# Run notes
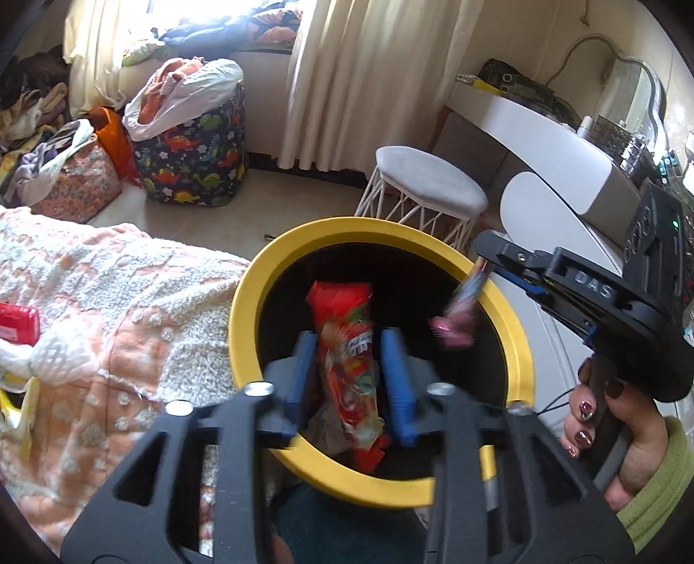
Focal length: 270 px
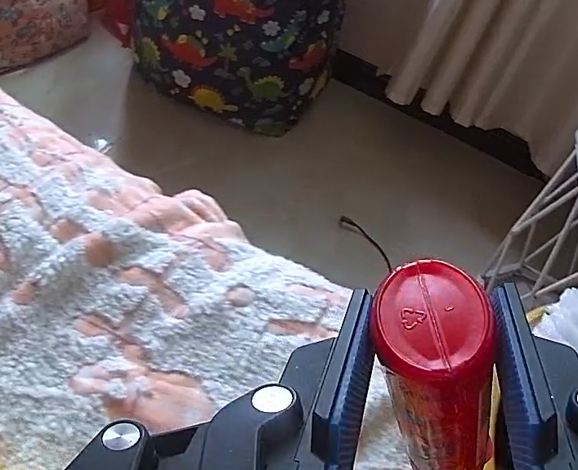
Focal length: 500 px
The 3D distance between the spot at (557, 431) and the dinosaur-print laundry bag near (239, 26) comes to 99.0 cm.
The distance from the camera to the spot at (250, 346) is 25.8 cm.
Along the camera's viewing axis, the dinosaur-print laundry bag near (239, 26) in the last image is 94.3 cm out.
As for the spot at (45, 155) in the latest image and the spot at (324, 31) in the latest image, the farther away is the spot at (324, 31) in the latest image.
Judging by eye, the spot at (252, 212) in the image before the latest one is 104.4 cm from the camera.
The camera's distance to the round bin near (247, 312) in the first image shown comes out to 16.9 cm.
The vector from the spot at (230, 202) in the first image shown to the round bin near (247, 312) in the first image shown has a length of 104.3 cm.
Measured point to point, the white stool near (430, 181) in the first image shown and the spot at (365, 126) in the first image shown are 62.5 cm apart.
